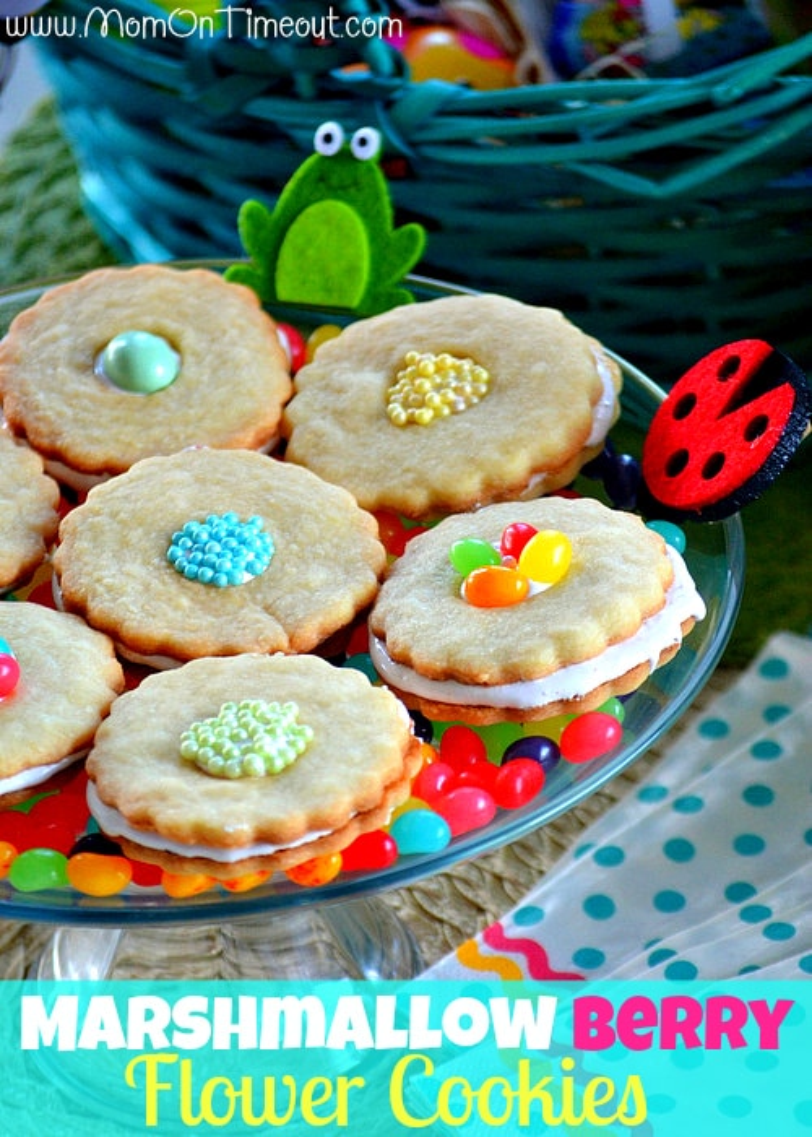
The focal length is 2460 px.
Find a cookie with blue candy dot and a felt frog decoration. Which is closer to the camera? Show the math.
Cookie with blue candy dot: at (216, 556), depth ≈ 55.1 cm
Felt frog decoration: at (330, 233), depth ≈ 64.2 cm
Comparison: 55.1 < 64.2
Closer to the camera: cookie with blue candy dot
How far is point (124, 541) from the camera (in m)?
0.561
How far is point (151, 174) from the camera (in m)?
0.769
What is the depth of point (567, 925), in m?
0.647
